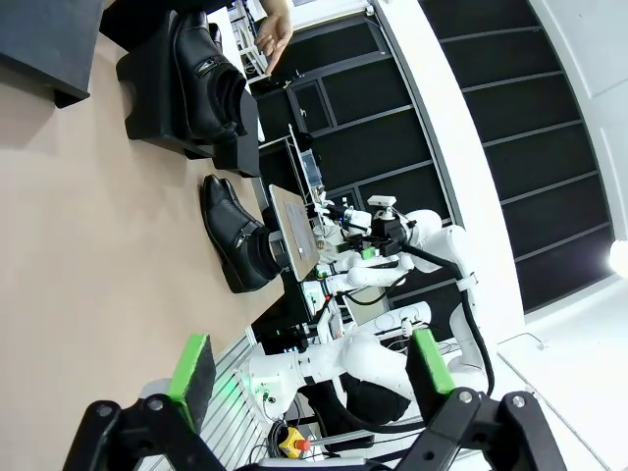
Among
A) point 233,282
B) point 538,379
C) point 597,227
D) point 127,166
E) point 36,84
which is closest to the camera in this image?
point 36,84

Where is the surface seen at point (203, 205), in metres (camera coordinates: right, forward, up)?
(-0.233, 0.733, 0.076)

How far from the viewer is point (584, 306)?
13.078ft

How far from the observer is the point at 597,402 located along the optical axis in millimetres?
2298

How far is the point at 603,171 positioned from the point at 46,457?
5999 mm

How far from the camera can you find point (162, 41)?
49.0cm

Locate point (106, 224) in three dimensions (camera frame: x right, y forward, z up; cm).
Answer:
(-26.6, 40.6, 2.2)

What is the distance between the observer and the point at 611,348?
9.382ft

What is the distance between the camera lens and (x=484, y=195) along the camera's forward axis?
4380 mm

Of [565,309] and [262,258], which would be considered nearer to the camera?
[262,258]

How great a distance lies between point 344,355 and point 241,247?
431 mm

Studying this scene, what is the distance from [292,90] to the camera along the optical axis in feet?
17.26

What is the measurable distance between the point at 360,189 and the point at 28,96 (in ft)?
16.34

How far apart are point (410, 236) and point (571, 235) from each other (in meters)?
4.87

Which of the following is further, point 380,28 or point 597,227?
point 380,28

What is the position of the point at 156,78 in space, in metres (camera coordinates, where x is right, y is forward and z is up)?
(-0.253, 0.496, 0.263)

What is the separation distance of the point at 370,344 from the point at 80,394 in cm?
76.7

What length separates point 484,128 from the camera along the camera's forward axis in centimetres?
441.0

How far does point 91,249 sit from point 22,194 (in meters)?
0.12

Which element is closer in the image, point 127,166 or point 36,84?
point 36,84

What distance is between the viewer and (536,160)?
431.2 cm

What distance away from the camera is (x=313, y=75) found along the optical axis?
516.8 cm

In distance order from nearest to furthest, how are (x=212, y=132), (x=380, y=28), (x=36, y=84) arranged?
(x=36, y=84) < (x=212, y=132) < (x=380, y=28)
